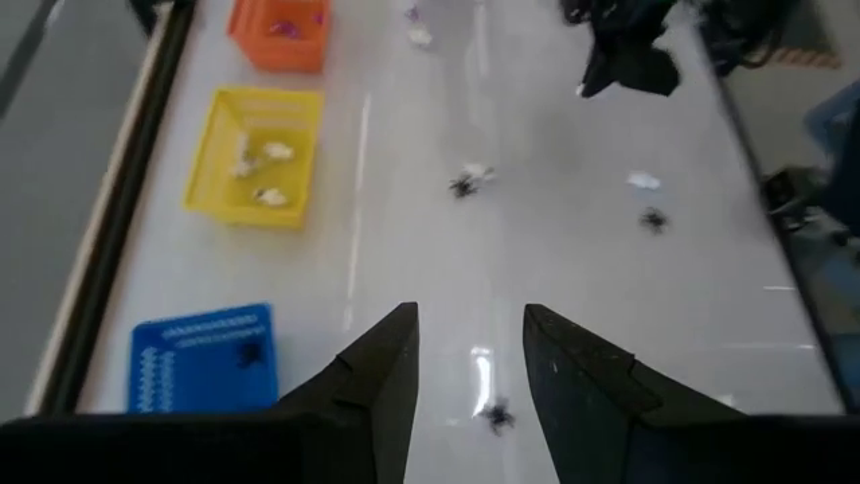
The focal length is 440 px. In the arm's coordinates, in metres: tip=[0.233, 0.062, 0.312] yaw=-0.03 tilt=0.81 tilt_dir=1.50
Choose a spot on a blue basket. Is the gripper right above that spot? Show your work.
Blue basket: pixel (204, 363)
Where the gripper would land: (431, 421)
Offset right in the picture ≈ -0.210 m
Offset up in the picture ≈ 0.047 m
Picture right, in the arm's axes = (cos(yaw), sin(yaw)) = (cos(-0.03), sin(-0.03)) = (1.000, -0.030)
Picture up, in the arm's axes = (-sin(yaw), cos(yaw)) = (0.030, 1.000)
Move = offset right · picture right + offset up · picture up = -0.210 · (1.000, -0.030) + 0.047 · (0.030, 1.000) = (-0.209, 0.053) m
Target = tip + move = (0.233, 0.062) + (-0.209, 0.053) = (0.024, 0.115) m
Distance to move = √((-0.209)² + 0.053²) = 0.216 m
Lined up (within 0.02 m)? 0.216 ≥ 0.02, so no
